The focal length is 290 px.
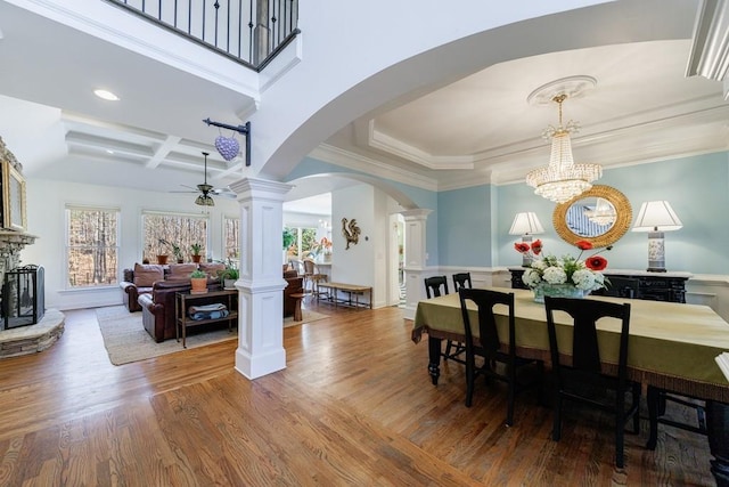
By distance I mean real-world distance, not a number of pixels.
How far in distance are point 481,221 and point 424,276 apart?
1.41 meters

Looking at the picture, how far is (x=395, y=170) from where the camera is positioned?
4.70 m

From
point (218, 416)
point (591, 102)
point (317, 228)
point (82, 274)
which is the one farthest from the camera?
point (317, 228)

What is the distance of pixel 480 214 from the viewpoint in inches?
202

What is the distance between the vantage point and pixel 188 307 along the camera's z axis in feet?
13.8

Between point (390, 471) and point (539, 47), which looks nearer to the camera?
point (539, 47)

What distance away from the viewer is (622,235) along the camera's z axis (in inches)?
159

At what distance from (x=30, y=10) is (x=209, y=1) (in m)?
2.03

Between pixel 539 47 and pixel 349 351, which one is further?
pixel 349 351

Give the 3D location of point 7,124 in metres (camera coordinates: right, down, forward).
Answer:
(-4.35, -1.44, 3.57)

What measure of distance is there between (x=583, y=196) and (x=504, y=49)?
12.4 ft

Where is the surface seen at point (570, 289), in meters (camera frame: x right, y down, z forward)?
(1.71, 0.38, 2.43)

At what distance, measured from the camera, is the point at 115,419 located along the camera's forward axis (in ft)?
7.27

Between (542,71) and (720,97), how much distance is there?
6.33 feet

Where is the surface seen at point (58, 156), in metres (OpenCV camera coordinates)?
(-5.53, -1.56, 5.30)

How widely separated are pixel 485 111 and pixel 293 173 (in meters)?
2.22

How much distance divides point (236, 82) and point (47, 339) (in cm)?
426

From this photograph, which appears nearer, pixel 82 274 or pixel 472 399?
pixel 472 399

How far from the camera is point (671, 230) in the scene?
363 centimetres

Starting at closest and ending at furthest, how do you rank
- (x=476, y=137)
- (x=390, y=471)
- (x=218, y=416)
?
(x=390, y=471)
(x=218, y=416)
(x=476, y=137)

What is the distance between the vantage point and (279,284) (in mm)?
3127

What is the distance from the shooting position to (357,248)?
22.2 feet

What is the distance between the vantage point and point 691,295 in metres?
3.55
